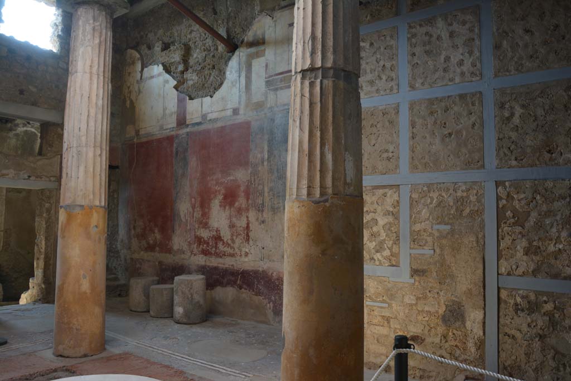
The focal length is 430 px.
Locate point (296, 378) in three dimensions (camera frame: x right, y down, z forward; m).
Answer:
(0.07, 1.17, 2.69)

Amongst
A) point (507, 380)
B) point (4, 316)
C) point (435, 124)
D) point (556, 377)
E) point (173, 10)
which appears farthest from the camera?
point (173, 10)

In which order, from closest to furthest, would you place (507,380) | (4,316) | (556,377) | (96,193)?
1. (507,380)
2. (556,377)
3. (96,193)
4. (4,316)

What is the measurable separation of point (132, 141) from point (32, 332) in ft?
14.6

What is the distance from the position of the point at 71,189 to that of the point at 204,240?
2897 mm

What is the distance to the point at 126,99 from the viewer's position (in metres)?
9.46

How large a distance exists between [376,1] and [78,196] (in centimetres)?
415

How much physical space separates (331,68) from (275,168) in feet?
12.8

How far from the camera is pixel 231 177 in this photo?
7.31 m

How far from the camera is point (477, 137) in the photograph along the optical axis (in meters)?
4.23

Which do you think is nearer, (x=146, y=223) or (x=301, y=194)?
(x=301, y=194)

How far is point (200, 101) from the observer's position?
312 inches

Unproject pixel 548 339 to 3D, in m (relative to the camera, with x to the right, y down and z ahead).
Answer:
(2.31, 1.31, 3.78)

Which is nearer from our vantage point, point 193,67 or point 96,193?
point 96,193

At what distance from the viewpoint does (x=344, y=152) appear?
9.21 ft

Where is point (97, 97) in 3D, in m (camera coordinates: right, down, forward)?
(-2.37, -1.17, 5.43)

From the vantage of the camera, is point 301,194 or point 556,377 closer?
point 301,194

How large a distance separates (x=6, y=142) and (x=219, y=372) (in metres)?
9.14

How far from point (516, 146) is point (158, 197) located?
257 inches

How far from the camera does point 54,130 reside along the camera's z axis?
863 cm

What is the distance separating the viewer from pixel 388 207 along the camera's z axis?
4676mm

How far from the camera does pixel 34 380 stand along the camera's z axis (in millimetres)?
4250

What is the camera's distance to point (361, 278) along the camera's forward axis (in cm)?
286
